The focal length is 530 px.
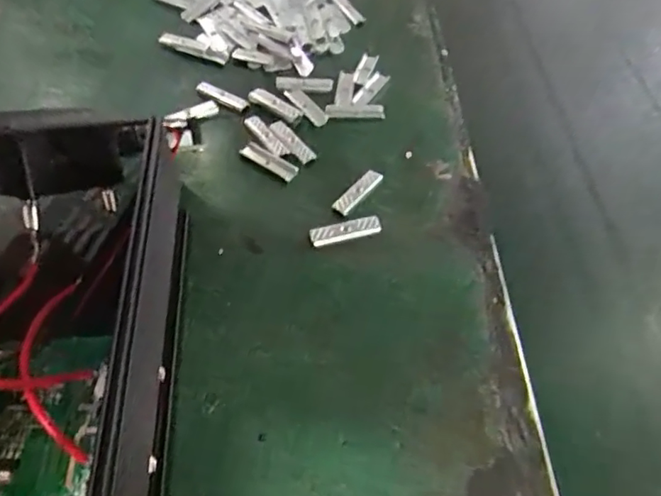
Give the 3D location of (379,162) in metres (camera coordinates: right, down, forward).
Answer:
(0.023, -0.041, 0.252)

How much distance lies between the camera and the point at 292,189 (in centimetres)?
24.4

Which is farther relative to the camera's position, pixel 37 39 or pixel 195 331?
pixel 37 39

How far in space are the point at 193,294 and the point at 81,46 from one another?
0.605ft

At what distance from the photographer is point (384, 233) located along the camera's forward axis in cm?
22.7

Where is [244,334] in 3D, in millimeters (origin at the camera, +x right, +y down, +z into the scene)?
(-32, 33, 200)

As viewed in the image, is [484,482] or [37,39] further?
[37,39]

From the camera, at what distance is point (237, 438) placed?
0.581ft

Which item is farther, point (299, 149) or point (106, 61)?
point (106, 61)

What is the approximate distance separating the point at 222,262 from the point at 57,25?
0.637ft

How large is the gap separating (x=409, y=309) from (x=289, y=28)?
7.39 inches

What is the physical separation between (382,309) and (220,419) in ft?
0.24

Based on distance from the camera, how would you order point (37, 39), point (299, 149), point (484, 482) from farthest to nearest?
1. point (37, 39)
2. point (299, 149)
3. point (484, 482)

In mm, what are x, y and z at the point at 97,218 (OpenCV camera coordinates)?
(-100, -13, 226)

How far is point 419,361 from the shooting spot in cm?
19.6

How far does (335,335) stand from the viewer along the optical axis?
0.20 m

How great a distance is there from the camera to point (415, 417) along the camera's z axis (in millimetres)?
184

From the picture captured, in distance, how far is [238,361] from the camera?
0.635 ft

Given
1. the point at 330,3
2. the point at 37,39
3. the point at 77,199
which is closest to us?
the point at 77,199

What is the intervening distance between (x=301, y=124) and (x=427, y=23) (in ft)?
0.41

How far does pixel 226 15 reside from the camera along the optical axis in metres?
0.32

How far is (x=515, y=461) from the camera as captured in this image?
0.18 m
